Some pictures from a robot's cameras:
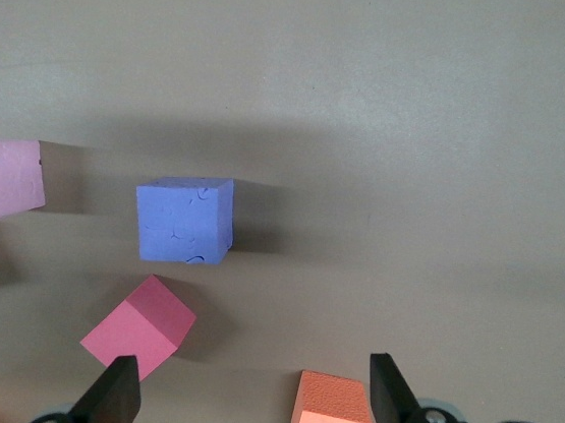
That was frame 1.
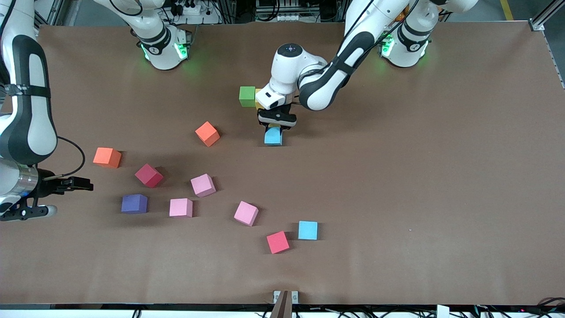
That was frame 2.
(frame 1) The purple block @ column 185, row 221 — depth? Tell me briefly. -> Estimated at 0.296 meters.
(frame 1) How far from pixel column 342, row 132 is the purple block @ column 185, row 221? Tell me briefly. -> roughly 0.149 meters
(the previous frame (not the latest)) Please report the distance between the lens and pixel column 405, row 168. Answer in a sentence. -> Its depth is about 0.336 meters.
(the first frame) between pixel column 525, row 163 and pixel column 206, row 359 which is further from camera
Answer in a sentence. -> I think pixel column 206, row 359.
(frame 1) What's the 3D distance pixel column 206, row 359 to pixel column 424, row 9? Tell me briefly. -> About 0.366 meters, straight-line.
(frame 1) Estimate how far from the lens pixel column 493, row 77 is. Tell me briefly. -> Looks like 0.318 meters.
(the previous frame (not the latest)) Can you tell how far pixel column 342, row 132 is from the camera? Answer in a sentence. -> The depth is 0.333 meters.
